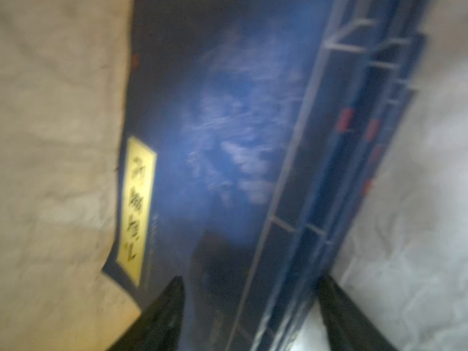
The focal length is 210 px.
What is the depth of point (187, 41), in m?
0.094
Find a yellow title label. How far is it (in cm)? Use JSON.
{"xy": [141, 157], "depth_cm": 13.3}
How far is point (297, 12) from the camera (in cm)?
6.5
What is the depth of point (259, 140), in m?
0.081
